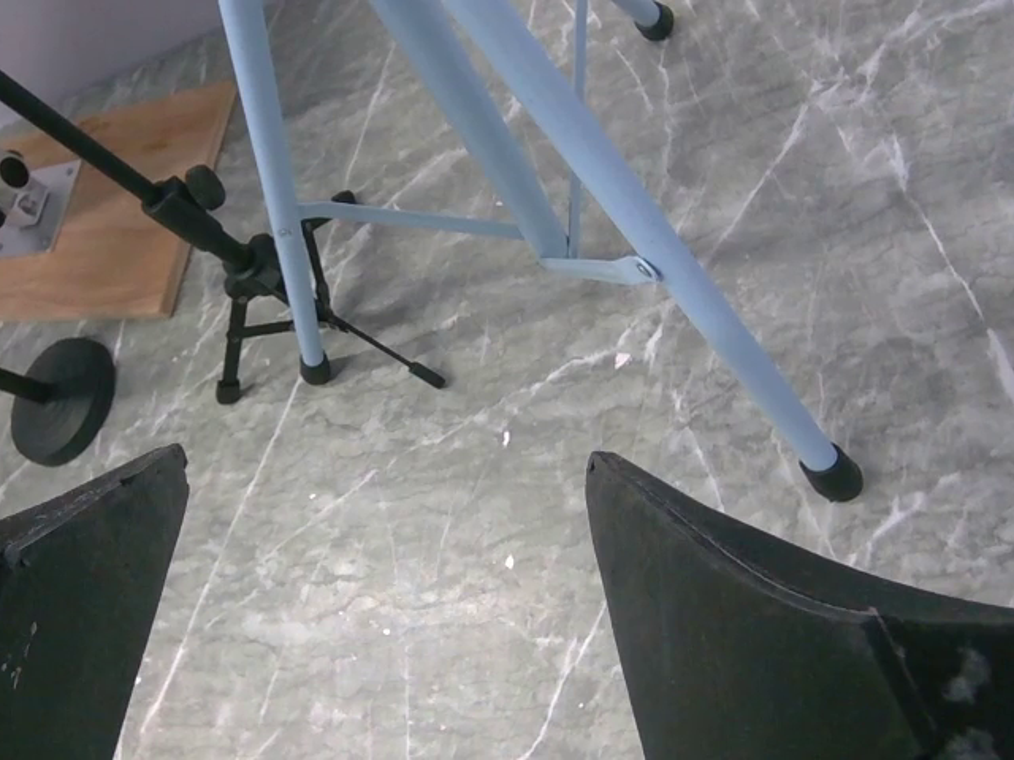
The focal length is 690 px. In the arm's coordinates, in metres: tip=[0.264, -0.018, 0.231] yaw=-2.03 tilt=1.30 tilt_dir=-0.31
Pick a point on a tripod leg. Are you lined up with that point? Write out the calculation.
Tripod leg: at (230, 388)
Going straight down, the gripper lands at: (613, 572)
Gap right in the image ~ -0.241 m
Gap up in the image ~ 0.132 m
Image right, in the arm's axes = (cos(yaw), sin(yaw)) = (cos(-2.03), sin(-2.03)) = (-0.443, -0.896)
Image up, in the arm's axes = (-sin(yaw), cos(yaw)) = (0.896, -0.443)
Move = gap right * image right + gap up * image up = -0.241 * (-0.443, -0.896) + 0.132 * (0.896, -0.443) = (0.225, 0.157) m
Target = tip + move = (0.264, -0.018) + (0.225, 0.157) = (0.489, 0.139) m
Length of the move = sqrt(0.225**2 + 0.157**2) = 0.274 m
Lined up (within 0.02 m)? 0.274 >= 0.02, so no
